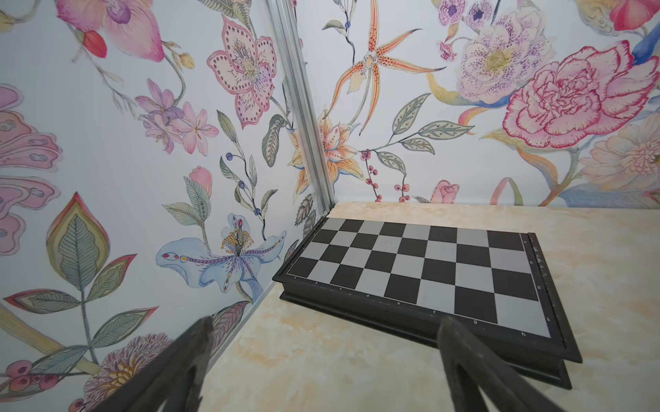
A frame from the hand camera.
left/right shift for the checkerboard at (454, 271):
Right by 15 cm.
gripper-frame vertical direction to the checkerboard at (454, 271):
Down.
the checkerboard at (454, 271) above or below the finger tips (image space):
Above.
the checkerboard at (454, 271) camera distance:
27 cm.
